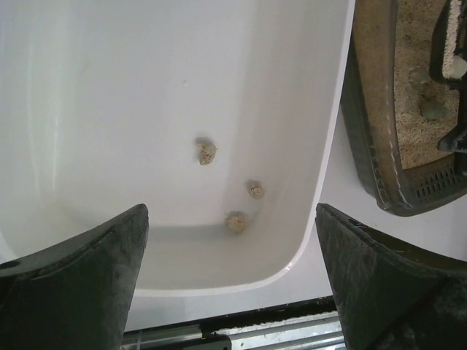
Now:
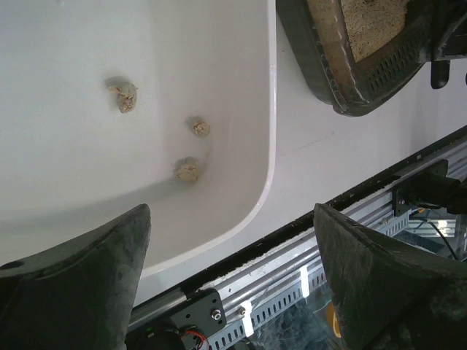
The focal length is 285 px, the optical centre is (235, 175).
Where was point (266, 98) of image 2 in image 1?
[314, 181]
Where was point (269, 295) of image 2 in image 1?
out of view
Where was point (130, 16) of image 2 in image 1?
[228, 99]
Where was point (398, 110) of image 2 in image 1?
[450, 221]
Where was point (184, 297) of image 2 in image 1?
[200, 335]
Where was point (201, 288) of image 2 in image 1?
[217, 331]
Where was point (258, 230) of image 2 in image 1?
[283, 295]
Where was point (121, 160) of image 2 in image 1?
[188, 199]
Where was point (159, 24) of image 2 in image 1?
[246, 107]
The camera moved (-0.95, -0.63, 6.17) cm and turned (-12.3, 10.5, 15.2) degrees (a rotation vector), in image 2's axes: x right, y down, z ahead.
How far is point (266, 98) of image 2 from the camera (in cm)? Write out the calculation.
Same point in image 1: (314, 181)
Lens distortion: small
Without the rotation = (314, 181) rotated by (12.3, -10.5, -15.2) degrees = (252, 106)
Shift in x = 252 - 266 = -14 px
Pixels from centre = 252 - 235 = 17 px
Depth = (focal length * move right - pixels from centre * move ahead) / shift = (285 * (-0.95) - 17 * 6.17) / (-14) = (-270.75 - 104.89) / (-14) = -375.64 / (-14) = 26.8 cm
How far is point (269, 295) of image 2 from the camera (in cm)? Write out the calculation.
Same point in image 1: out of view, so can't triangulate
Depth ~ 46.0 cm
